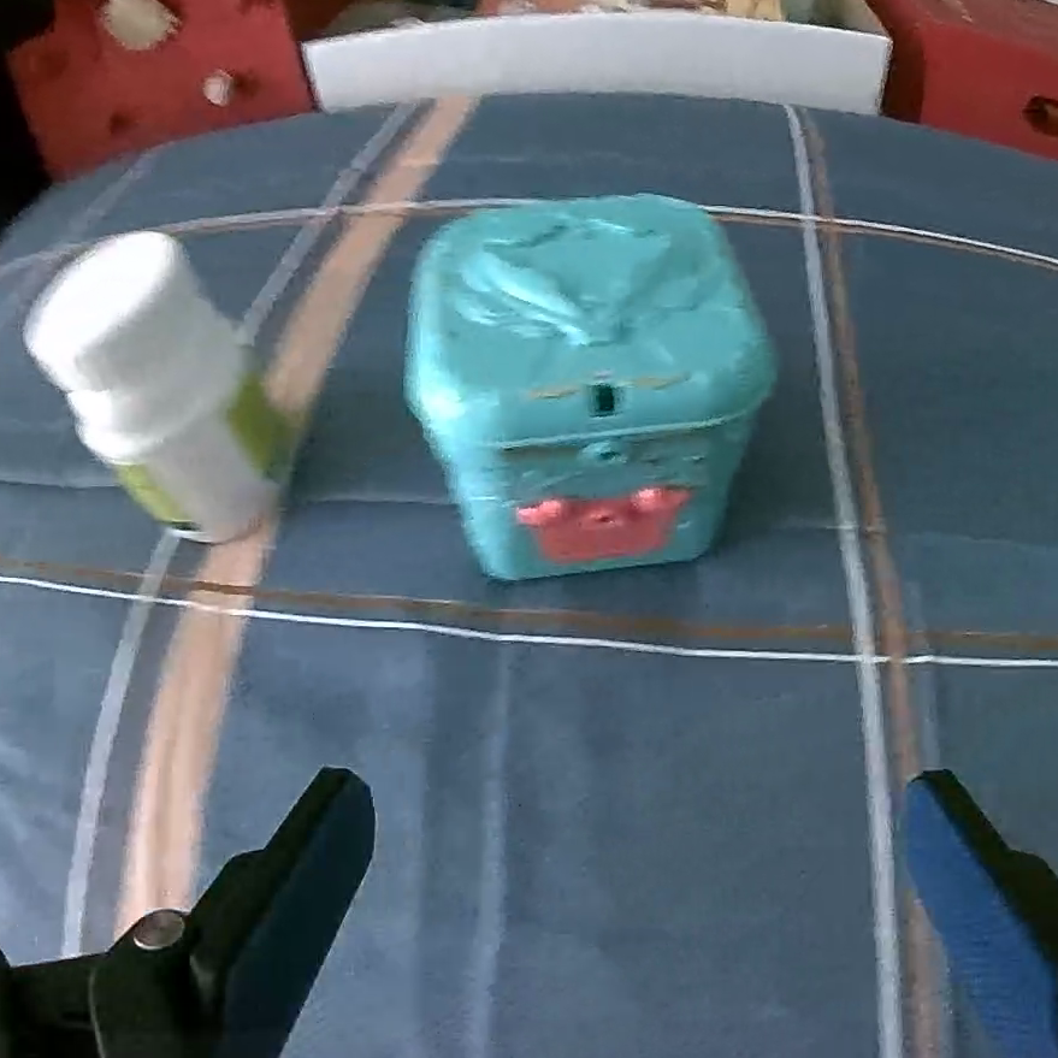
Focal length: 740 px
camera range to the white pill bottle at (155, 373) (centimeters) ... 16.6
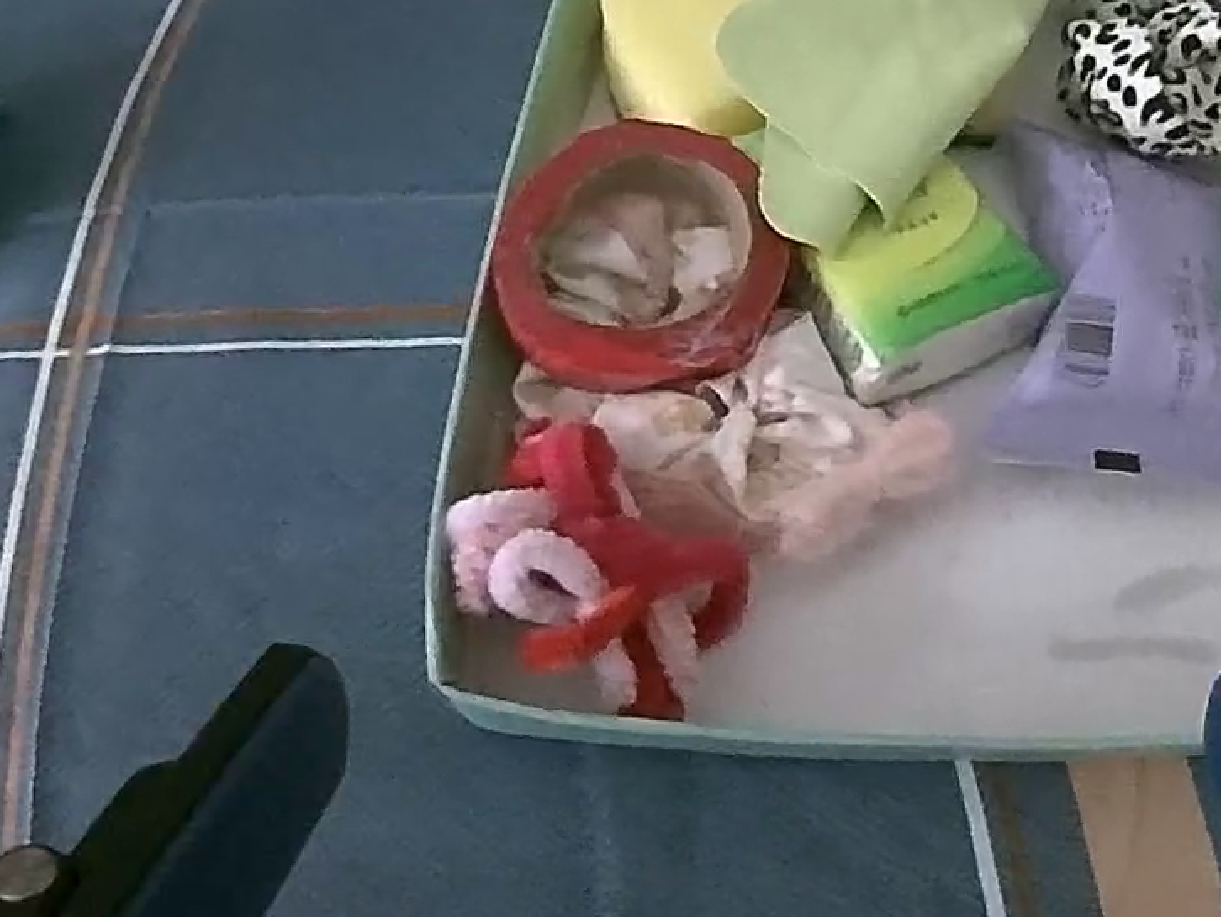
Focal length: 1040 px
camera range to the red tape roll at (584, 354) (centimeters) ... 18.5
